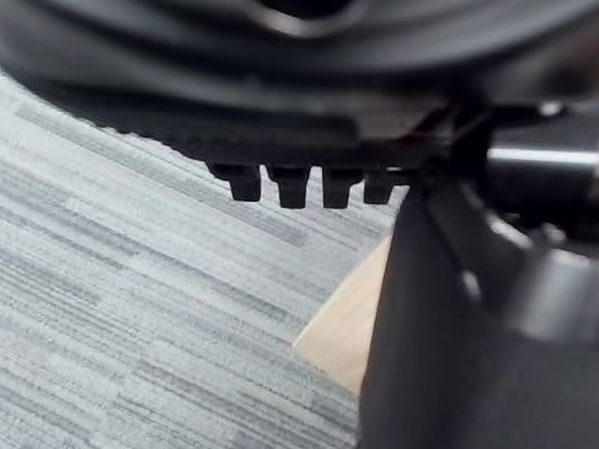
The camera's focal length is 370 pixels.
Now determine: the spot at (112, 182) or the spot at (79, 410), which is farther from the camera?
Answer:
The spot at (112, 182)
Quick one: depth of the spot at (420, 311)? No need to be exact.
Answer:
~60 millimetres
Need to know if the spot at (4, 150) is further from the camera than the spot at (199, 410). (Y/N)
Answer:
Y
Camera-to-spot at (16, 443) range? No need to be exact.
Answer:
~461 millimetres
